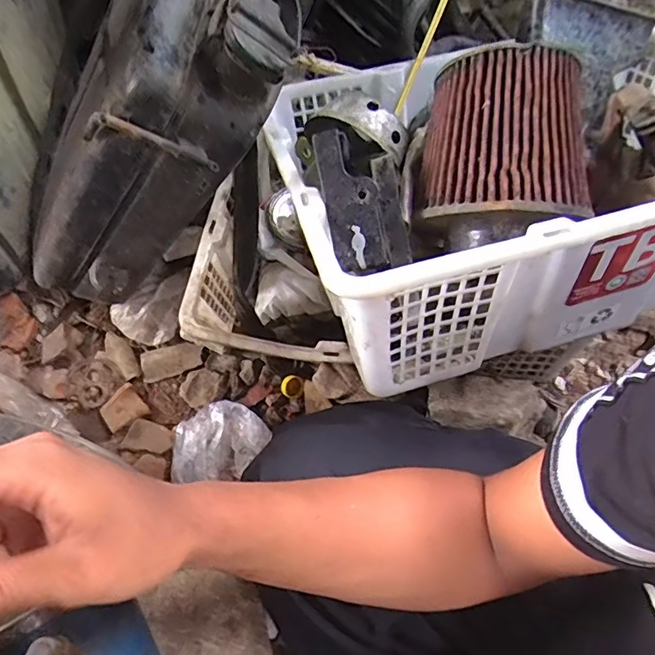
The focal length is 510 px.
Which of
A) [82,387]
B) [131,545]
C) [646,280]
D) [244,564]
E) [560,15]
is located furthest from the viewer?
[82,387]

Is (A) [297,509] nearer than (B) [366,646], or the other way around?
(A) [297,509]

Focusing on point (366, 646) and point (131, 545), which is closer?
point (131, 545)

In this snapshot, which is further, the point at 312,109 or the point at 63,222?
the point at 312,109

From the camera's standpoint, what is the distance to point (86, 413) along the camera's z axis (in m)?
0.666

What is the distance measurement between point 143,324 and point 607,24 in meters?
0.637

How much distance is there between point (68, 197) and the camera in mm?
488

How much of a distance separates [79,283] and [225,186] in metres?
0.226

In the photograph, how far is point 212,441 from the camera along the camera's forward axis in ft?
2.151

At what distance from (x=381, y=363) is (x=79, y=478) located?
0.249 metres

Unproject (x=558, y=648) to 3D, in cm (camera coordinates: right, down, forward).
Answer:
(17.2, 24.0, 38.2)

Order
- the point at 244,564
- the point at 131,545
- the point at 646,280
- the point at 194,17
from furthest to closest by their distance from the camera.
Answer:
the point at 646,280, the point at 194,17, the point at 244,564, the point at 131,545

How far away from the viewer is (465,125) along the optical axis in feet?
1.264

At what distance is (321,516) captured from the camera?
31.1 cm

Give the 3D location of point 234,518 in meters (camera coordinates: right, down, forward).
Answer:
(-0.051, 0.105, 0.282)

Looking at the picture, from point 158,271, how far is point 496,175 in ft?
1.703

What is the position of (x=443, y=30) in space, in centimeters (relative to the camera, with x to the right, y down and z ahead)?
(14.7, -37.4, 64.4)

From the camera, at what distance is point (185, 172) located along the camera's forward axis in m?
0.449

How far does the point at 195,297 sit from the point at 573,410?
358 mm

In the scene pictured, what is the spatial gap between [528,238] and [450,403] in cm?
31.8

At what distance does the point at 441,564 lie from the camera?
344 millimetres

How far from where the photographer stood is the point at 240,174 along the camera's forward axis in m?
0.533

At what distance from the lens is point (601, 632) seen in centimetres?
36.0
